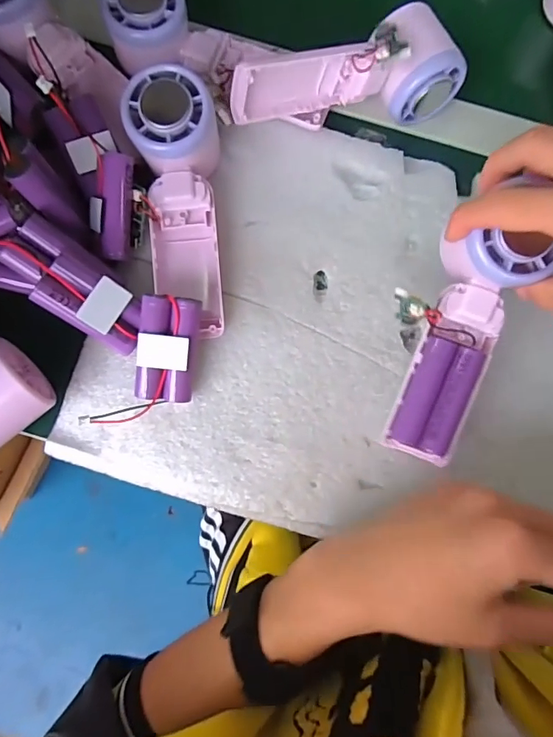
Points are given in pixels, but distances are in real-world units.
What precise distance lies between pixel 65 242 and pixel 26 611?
3.258 feet

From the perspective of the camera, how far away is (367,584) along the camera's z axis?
0.751ft

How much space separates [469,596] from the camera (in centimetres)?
21.1

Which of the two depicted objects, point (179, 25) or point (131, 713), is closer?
point (131, 713)

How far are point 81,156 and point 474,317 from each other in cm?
27.5

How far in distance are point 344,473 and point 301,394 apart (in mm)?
59

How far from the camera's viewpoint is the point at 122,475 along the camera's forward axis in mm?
300

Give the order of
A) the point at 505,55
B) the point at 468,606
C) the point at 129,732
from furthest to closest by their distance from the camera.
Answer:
the point at 505,55
the point at 129,732
the point at 468,606

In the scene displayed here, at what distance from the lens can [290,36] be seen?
1.873 feet

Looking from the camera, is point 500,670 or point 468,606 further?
point 500,670

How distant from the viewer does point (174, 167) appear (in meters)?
0.296

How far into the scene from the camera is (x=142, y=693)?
270mm

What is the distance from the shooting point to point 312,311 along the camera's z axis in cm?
31.6

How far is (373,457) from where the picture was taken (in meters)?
0.298

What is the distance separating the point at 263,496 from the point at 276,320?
11.7cm

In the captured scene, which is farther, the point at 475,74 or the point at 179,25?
the point at 475,74

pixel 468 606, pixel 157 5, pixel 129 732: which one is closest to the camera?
pixel 468 606

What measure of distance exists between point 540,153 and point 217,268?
188 millimetres

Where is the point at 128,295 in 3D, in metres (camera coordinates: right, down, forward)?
(-0.092, -0.045, 0.282)

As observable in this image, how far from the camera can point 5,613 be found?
0.947 meters

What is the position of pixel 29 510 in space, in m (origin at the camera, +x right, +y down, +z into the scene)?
(-0.542, 0.312, 0.997)

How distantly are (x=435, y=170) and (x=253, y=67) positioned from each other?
0.150m

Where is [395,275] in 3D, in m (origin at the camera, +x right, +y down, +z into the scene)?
(0.085, -0.066, 0.324)
